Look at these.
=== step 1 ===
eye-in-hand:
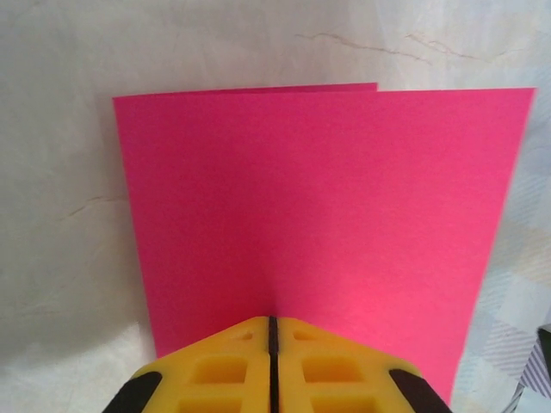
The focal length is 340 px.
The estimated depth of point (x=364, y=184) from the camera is 3 inches.
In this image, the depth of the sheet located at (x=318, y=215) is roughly 3 inches.
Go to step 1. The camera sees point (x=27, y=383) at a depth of 3 inches.
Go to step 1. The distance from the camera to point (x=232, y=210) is 3 inches.
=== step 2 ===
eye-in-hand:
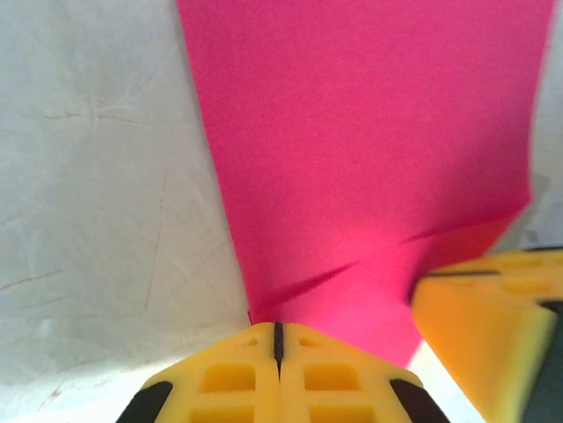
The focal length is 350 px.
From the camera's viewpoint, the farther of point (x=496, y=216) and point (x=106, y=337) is point (x=496, y=216).
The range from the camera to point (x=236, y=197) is 3 inches.
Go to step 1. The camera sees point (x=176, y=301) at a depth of 3 inches.
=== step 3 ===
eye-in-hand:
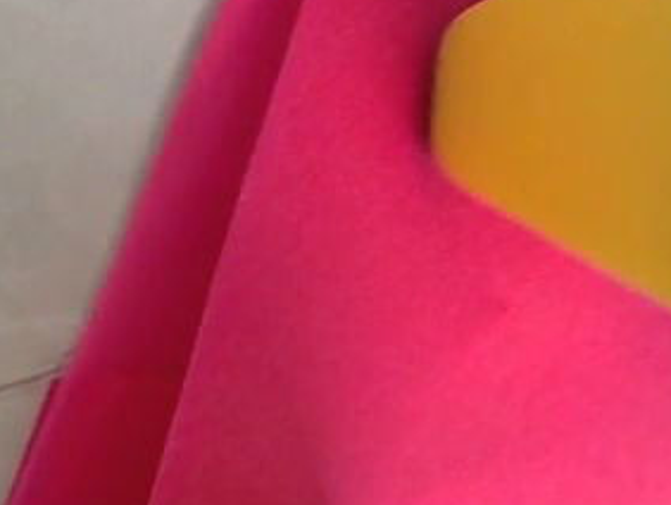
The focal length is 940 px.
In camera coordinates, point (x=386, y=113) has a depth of 4 inches.
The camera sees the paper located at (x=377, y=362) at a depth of 4 inches.
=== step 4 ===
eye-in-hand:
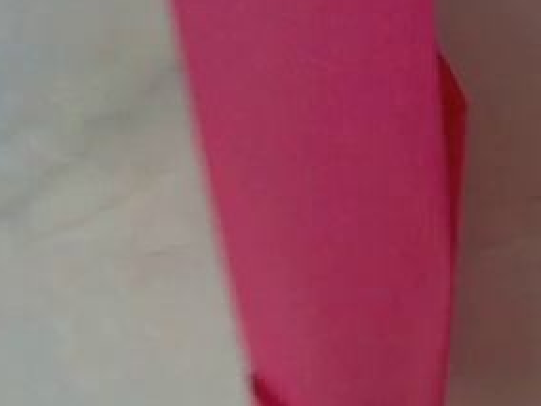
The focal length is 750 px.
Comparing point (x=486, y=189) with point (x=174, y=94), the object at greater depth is point (x=174, y=94).
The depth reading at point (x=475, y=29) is 5 inches.
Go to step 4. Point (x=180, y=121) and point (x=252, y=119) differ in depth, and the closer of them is point (x=252, y=119).
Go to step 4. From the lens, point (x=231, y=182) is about 6 inches away.
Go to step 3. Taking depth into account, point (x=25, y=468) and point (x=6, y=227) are 1 inch apart.
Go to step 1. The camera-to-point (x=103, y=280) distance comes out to 3 inches.
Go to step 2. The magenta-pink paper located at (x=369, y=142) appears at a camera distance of 3 inches.
